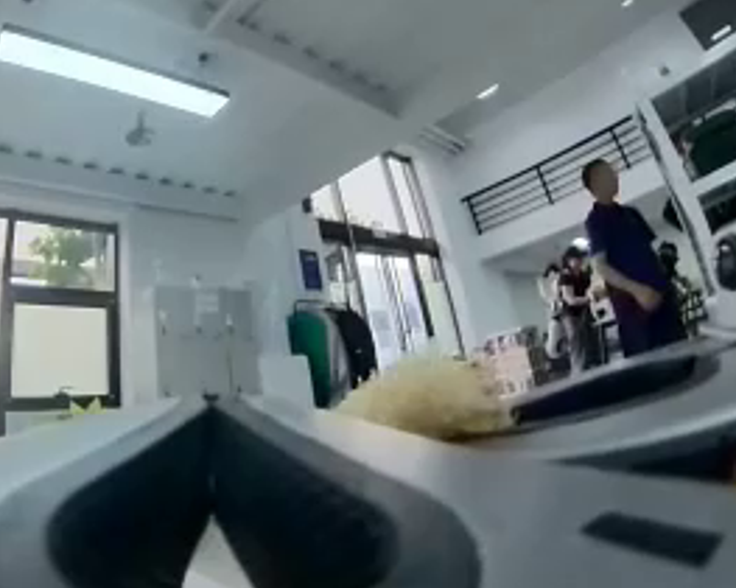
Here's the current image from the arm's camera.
Operator: Report the depth value at the point at (516,208).
Robot: 7.97 m
Operator: need distance the point at (57,68) to the point at (205,135)
Robot: 1.55 m
Operator: Of the point at (205,135) and the point at (57,68), which sits deeper in the scene?
Robot: the point at (205,135)
Operator: the depth at the point at (202,343)?
Robot: 2.96 m
Operator: What depth does the camera see the point at (57,359) at?
Robot: 2.68 m
Operator: Estimate the camera's range to the point at (326,121).
Robot: 3.12 m
Operator: i need the depth for the point at (141,169)
Robot: 3.02 m
Operator: How far do you reckon the point at (57,359) is from the point at (326,121)?
Robot: 2.83 m
